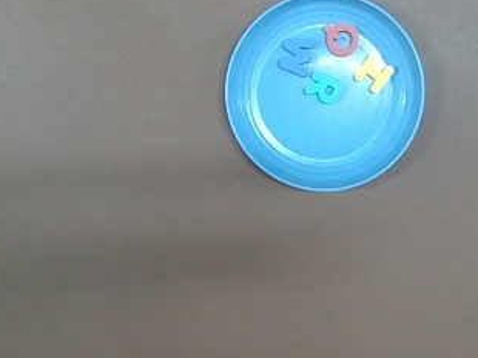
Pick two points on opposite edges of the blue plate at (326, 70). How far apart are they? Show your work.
Real span ≈ 19.8 cm
Edge pixels: (225, 91), (424, 91)
Apparent span = 424 - 225 = 199 px
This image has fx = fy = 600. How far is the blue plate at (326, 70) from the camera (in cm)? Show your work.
Depth = focal length · real span / apparent span = 600 · 19.8 / 199 = 59.7 cm
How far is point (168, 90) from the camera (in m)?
0.627
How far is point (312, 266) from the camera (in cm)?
63.5
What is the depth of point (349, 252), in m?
0.630
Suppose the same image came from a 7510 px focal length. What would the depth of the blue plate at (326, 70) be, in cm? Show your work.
Depth = focal length · real span / apparent span = 7510 · 19.8 / 199 = 747.2 cm
